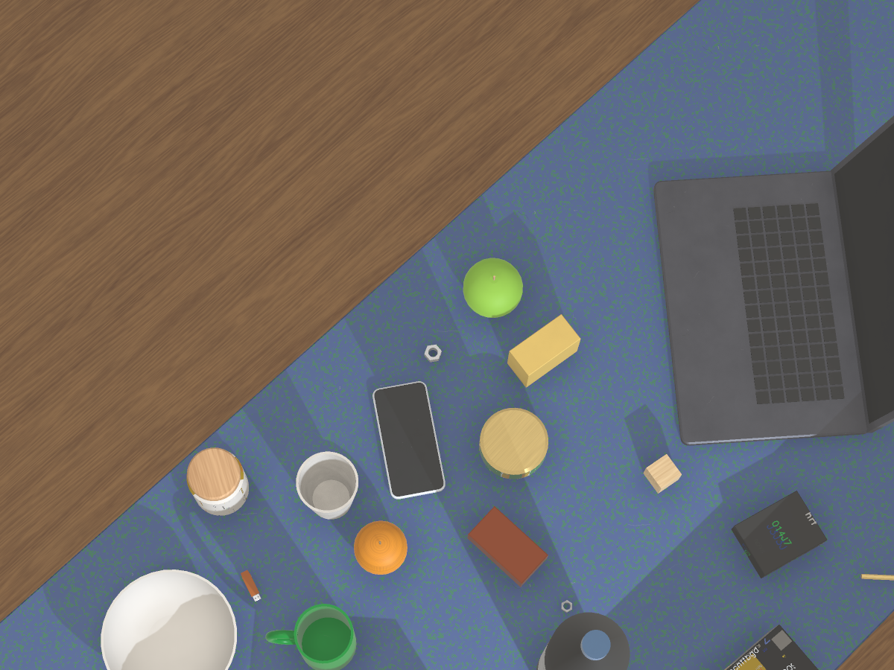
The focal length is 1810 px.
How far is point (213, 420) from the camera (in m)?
3.044
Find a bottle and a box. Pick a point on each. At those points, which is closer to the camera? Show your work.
Bottle: pixel (586, 645), depth ≈ 188.9 cm
Box: pixel (778, 534), depth ≈ 221.2 cm
Compare the depths: 188.9 < 221.2
Closer to the camera: bottle
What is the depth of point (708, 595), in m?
2.217
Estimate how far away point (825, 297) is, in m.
2.315
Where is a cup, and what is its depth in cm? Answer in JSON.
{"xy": [327, 484], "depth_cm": 224.6}
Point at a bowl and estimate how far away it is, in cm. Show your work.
Location: (169, 624)
Opposite edges: (104, 619), (235, 619)
Apparent size = 235 - 104 = 131 px
True size ≈ 15.5 cm
Depth = focal length · true size / apparent size = 1810 · 15.5 / 131 = 214.2 cm
